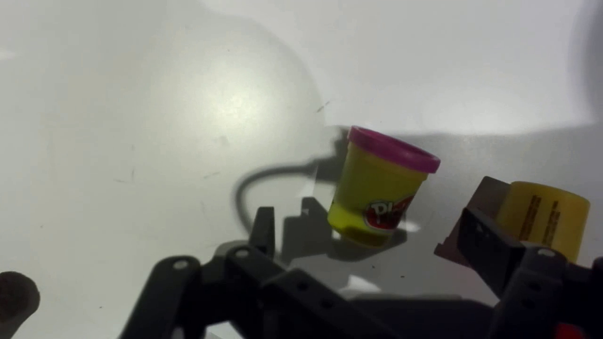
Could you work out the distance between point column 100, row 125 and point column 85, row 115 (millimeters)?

11mm

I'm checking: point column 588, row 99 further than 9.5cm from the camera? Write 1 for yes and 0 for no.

1

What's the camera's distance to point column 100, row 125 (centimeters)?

22.1cm

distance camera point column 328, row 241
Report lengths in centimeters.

22.3cm

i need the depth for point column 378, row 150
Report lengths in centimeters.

16.8cm

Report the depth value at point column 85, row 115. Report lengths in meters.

0.221m

